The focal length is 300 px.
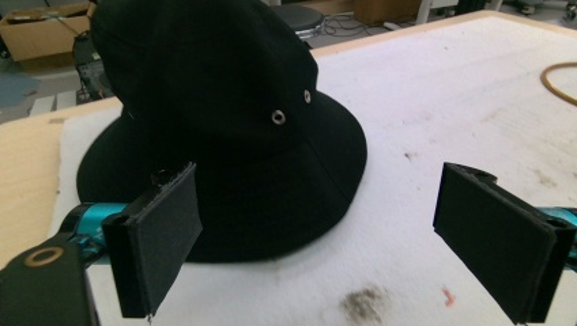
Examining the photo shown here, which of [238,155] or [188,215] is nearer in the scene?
[188,215]

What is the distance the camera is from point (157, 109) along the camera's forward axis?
0.188 meters

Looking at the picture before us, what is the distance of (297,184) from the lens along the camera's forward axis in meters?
0.211

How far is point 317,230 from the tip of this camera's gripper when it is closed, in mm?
107

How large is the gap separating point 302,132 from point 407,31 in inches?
20.18

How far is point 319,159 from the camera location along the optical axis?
22.2 cm

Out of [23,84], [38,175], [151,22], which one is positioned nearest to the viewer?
[151,22]

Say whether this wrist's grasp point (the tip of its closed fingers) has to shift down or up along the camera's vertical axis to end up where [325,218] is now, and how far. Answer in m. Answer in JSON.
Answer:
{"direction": "down", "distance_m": 0.033}

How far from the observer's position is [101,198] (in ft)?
0.768

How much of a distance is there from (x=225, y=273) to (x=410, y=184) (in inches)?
6.78

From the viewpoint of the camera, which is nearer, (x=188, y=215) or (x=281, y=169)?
(x=188, y=215)

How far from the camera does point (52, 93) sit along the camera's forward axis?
172.5cm

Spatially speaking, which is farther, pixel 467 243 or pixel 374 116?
pixel 374 116

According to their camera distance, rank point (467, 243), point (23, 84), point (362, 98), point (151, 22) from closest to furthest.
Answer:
point (467, 243) → point (151, 22) → point (362, 98) → point (23, 84)

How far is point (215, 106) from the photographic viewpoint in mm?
189

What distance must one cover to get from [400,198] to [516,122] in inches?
7.71

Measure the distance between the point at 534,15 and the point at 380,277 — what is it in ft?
11.771

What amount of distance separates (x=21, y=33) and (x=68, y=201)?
2.231 m

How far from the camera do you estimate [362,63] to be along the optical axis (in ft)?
1.484

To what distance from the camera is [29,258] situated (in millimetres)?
61

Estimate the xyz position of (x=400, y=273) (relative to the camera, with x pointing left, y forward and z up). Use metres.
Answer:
(-0.076, 0.199, -0.075)

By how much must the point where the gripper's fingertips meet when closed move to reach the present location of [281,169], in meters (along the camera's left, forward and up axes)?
(0.015, 0.093, 0.003)

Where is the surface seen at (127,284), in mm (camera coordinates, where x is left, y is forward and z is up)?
(36, 66, -27)

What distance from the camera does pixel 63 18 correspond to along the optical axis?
1.859 metres

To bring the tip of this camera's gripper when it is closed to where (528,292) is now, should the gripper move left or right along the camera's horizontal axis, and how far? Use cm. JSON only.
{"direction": "right", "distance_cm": 4.3}

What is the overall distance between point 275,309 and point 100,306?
0.111 m

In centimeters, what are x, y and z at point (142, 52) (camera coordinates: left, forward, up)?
(9.3, 18.5, 7.0)
